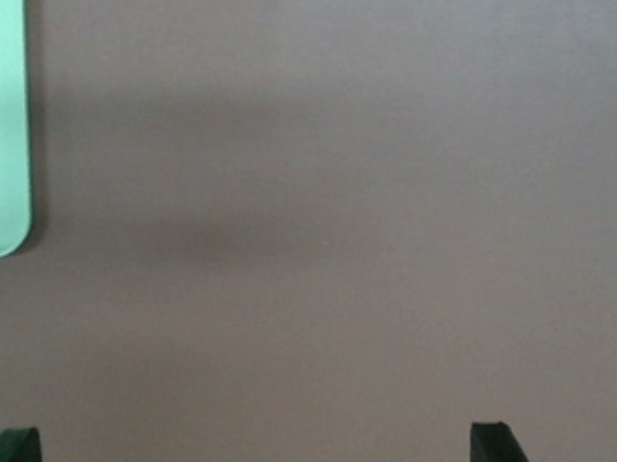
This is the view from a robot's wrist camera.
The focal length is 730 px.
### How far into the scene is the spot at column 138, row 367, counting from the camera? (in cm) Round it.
About 59 cm.

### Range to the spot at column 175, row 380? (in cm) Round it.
About 59 cm.

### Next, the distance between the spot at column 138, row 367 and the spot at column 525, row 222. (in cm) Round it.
About 32 cm.

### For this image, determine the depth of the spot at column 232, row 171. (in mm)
About 544 mm.

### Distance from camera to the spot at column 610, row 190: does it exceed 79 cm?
Nope.

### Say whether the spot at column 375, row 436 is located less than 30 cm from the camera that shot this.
Nope.

